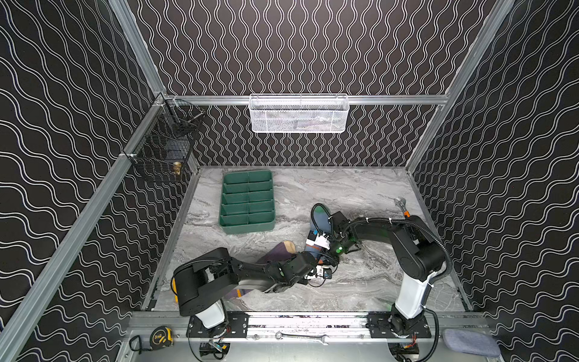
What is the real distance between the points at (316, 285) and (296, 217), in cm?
30.6
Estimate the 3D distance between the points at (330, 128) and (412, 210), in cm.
55.9
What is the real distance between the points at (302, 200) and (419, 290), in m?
0.631
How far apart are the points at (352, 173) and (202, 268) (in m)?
0.940
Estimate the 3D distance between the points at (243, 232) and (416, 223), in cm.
67.0
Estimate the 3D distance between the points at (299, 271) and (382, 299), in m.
0.369
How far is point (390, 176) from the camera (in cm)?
119.3
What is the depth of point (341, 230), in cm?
75.5
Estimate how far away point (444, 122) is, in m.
0.999
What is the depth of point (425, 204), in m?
1.141
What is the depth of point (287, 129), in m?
0.931
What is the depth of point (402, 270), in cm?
54.4
